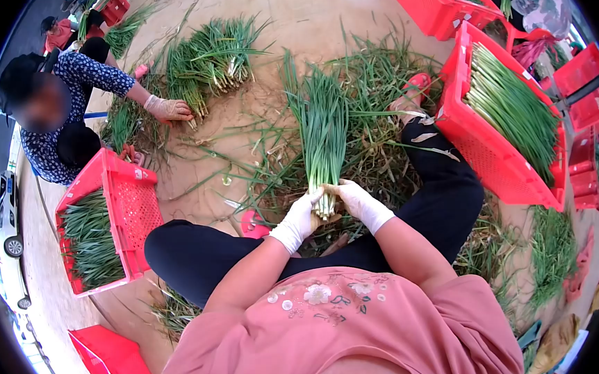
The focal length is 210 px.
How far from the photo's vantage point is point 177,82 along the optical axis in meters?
0.744

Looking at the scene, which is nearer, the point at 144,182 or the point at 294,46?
the point at 144,182

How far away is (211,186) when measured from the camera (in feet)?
2.325

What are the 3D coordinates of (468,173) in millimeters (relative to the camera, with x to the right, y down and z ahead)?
(373, -27, 364)

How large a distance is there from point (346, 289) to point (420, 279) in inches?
6.15

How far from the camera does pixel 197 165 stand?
73.6 cm

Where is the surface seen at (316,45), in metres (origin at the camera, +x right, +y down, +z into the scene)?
(0.069, -0.578, 0.735)

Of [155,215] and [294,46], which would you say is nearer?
[155,215]

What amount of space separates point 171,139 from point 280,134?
0.470 m

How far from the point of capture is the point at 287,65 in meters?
0.732

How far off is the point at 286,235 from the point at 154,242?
0.296 metres

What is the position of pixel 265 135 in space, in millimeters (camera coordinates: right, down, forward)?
(-117, -177, 711)

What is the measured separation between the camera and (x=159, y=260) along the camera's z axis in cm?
37.5

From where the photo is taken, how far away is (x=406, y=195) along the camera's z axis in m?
0.618

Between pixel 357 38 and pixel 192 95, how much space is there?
0.729 m

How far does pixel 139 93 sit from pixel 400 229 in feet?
3.002

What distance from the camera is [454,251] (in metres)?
0.377

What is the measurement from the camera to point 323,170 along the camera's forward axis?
530mm

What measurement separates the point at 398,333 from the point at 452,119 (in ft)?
1.680

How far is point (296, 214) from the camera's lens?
43.6 centimetres

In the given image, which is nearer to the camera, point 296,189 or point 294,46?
point 296,189
